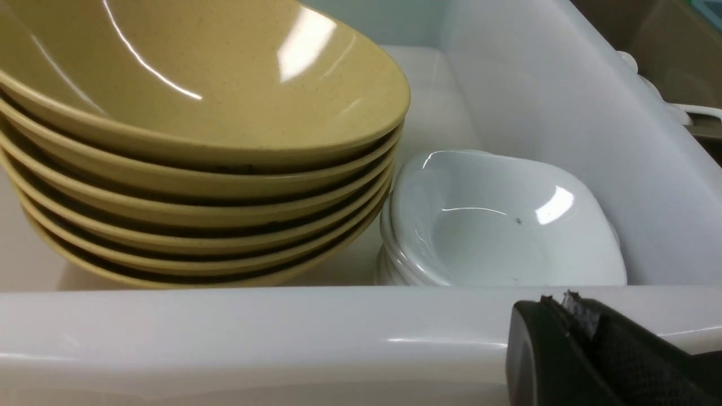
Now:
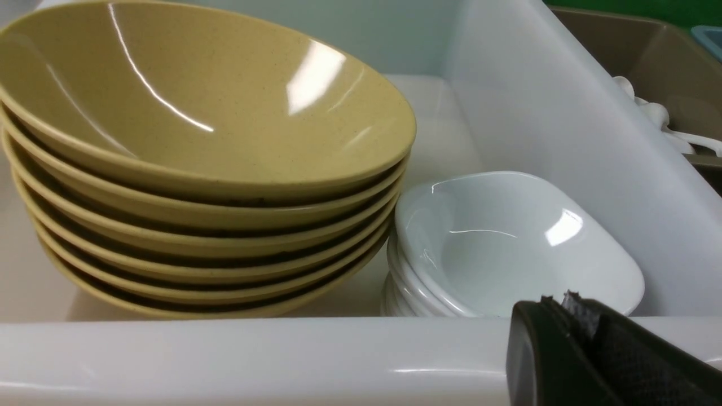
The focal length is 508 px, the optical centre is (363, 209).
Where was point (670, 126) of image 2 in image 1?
[665, 99]
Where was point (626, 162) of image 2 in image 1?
[624, 131]
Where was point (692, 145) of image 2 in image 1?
[690, 115]
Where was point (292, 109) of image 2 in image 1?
[283, 78]
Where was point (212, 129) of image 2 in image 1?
[200, 97]
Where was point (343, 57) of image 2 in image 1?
[334, 25]
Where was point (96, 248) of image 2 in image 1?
[80, 218]
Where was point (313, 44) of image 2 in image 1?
[304, 11]
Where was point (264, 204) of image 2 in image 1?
[254, 171]
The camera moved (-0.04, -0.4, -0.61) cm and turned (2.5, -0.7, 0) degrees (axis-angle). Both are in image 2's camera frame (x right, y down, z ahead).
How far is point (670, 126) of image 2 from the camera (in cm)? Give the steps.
Match in image 1: (665, 99)
Lens distortion: small
With the camera's turn undone = (665, 99) rotated by (-2.5, 0.7, 0) degrees = (671, 121)
Disparity in y = 121 - 126 = -5 px, too small to triangulate
Estimated depth: about 58.6 cm
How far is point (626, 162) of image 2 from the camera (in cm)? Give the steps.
Match in image 1: (624, 131)
Lens distortion: small
With the camera's turn undone = (624, 131) rotated by (-2.5, 0.7, 0) degrees = (630, 153)
Disparity in y = 153 - 162 = -9 px, too small to triangulate
Estimated depth: about 32.0 cm
